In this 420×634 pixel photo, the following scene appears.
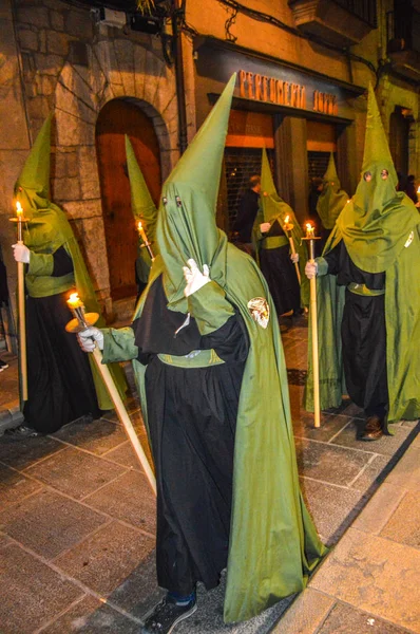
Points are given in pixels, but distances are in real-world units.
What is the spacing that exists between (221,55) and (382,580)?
947cm

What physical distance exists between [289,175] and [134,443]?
33.8 feet

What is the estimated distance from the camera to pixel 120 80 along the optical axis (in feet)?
25.8

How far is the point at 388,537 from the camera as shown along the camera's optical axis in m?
3.09

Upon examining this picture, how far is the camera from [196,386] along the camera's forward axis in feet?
8.52

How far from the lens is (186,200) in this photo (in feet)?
7.62

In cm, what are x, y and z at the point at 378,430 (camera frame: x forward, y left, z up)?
(452, -147, -99)

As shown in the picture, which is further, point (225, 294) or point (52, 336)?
point (52, 336)

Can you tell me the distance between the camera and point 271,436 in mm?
2576

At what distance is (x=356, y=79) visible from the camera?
14461 mm

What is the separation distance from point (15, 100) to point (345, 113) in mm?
10377

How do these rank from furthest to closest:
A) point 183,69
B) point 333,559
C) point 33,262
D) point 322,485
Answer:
1. point 183,69
2. point 33,262
3. point 322,485
4. point 333,559

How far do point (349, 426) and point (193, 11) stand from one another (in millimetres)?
7798

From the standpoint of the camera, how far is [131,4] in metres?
7.49

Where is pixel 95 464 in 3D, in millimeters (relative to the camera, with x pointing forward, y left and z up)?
(4430, 980, -1260)

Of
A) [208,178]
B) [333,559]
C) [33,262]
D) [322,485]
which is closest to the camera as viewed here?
[208,178]

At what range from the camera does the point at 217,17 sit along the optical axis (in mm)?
9594

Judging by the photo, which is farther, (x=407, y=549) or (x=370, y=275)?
(x=370, y=275)

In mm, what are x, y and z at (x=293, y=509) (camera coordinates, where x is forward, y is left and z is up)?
(2637, -427, -981)

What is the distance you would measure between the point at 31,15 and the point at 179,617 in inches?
277

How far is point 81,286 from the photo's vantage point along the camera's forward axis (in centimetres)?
511

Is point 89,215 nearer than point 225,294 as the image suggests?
No

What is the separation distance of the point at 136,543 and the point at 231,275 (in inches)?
77.8
